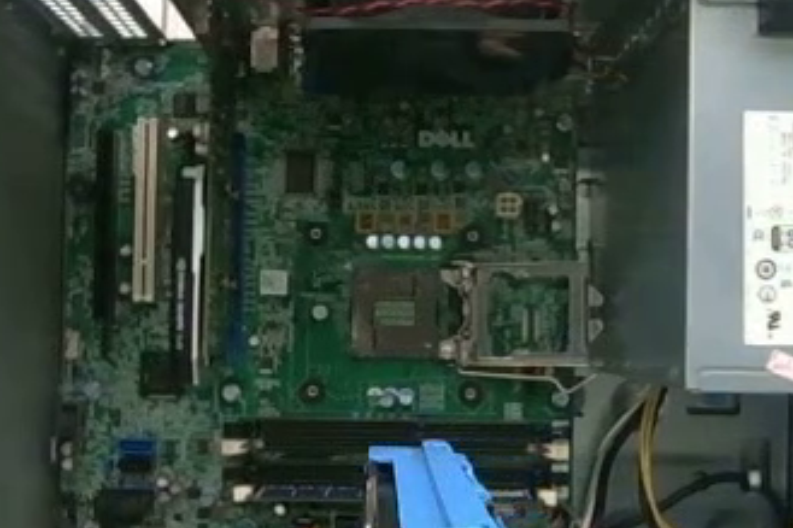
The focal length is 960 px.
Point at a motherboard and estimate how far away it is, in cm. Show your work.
Pixel: (316, 276)
Opposite edges: (67, 294), (585, 316)
Span in the image = sqrt((585 - 67)^2 + (316 - 294)^2) = 518 px
True span: about 24.3 cm
Depth = focal length * true span / span in the image = 960 * 24.3 / 518 = 45.0 cm
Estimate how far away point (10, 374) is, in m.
0.38
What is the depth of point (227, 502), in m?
0.45
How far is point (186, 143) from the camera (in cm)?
45.3
